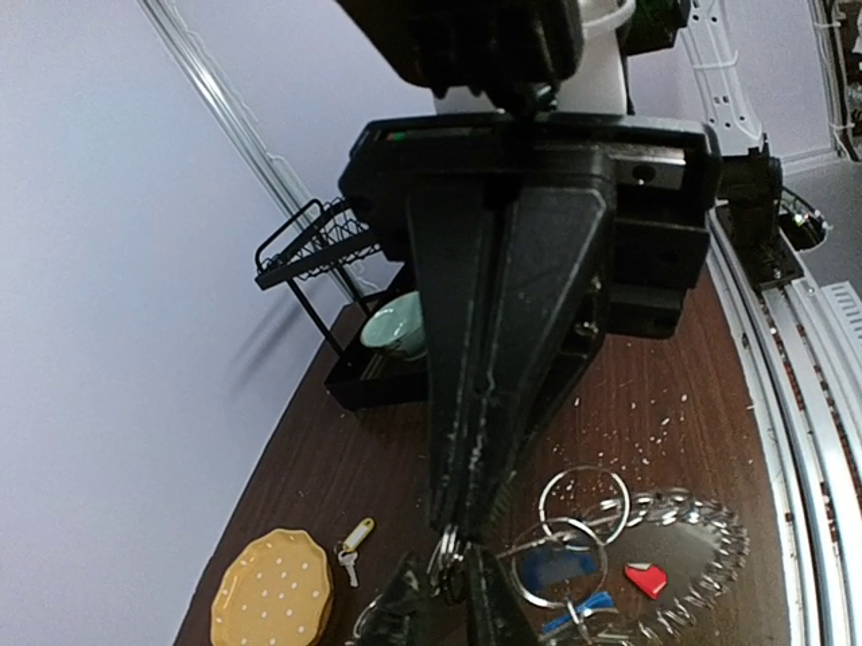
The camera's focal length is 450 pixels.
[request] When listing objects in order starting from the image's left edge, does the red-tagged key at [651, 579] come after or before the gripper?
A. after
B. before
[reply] A
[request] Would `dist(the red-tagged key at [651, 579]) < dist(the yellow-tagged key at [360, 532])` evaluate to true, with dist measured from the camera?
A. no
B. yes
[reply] B
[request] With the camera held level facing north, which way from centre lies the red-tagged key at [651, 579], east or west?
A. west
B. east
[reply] B
